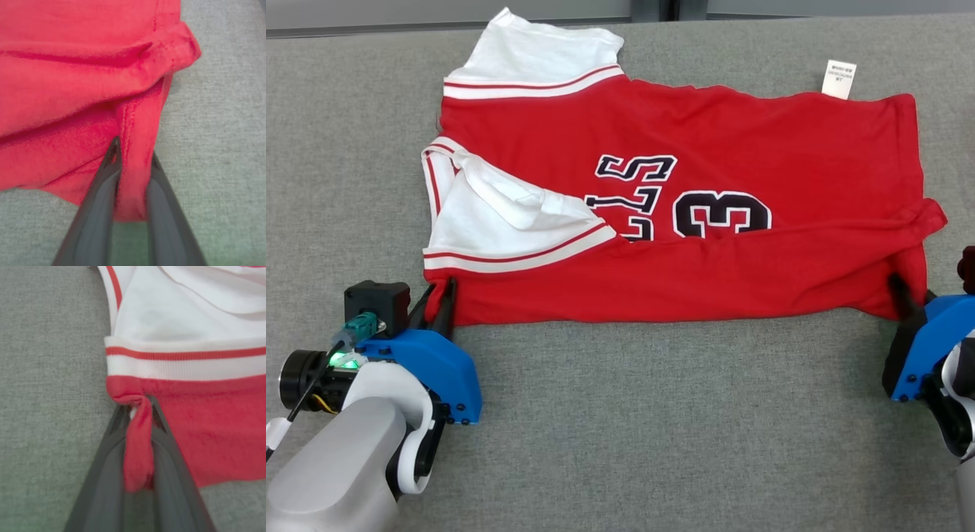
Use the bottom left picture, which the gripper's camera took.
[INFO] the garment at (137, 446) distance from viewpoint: 3.0 in.
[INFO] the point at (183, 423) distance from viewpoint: 3.6 in.
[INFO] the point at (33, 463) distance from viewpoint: 3.4 in.
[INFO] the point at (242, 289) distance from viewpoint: 4.9 in.
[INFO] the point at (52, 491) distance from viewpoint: 3.2 in.
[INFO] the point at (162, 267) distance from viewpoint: 5.0 in.
